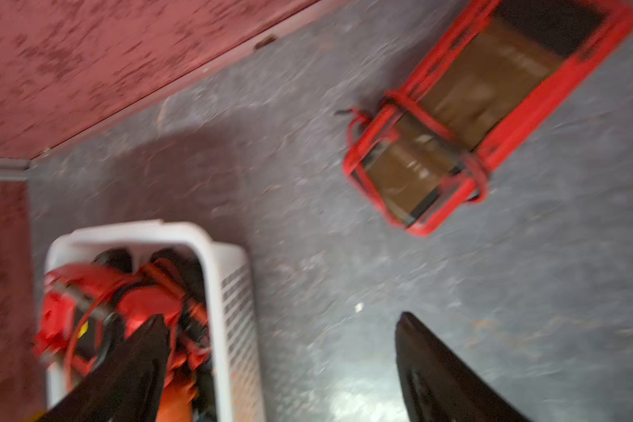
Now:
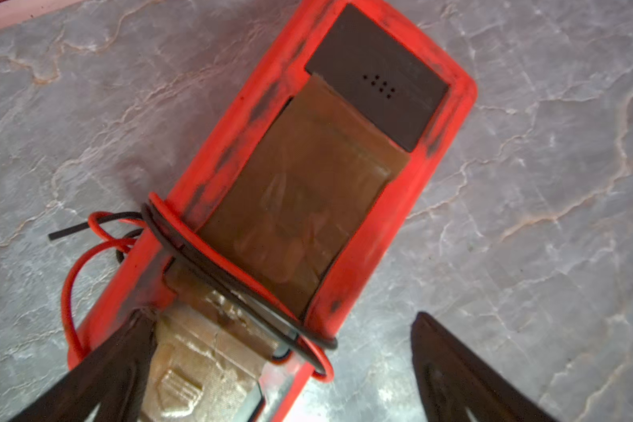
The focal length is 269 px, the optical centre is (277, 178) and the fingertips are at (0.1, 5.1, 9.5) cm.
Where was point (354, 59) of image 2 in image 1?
[527, 6]
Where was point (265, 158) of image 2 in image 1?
[459, 66]
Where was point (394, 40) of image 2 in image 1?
out of view
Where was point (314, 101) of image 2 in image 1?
[495, 33]
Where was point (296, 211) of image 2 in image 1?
[477, 93]
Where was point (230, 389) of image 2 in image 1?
[423, 184]
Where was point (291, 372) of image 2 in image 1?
[460, 182]
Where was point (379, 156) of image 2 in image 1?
[540, 62]
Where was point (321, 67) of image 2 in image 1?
[502, 13]
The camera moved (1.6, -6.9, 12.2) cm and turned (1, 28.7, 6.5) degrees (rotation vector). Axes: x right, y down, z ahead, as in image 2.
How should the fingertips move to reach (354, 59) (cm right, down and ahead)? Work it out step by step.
Match in image 1: (527, 6)
Lens distortion: small, but non-square pixels can throw off triangulation
Estimated depth: about 10.3 cm
Right of the camera: about 3.0 cm
Down from the camera: about -4.2 cm
Offset = (right, down, depth) - fingertips = (3.0, -4.2, 10.3) - (0.1, 5.1, 9.5) = (2.9, -9.3, 0.8) cm
Is that point where the fingertips would close? no
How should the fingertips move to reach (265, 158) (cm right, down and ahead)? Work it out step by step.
Match in image 1: (459, 66)
Lens distortion: small, but non-square pixels can throw off triangulation
Estimated depth: about 9.9 cm
Right of the camera = (x - centre x) * depth / focal length = (265 - 277) * 9.9 / 269 = -0.4 cm
Down from the camera = (y - centre y) * depth / focal length = (158 - 178) * 9.9 / 269 = -0.7 cm
Offset = (right, down, depth) - fingertips = (-0.4, -0.7, 9.9) - (0.1, 5.1, 9.5) = (-0.5, -5.8, 0.4) cm
Is that point where the fingertips would close? no
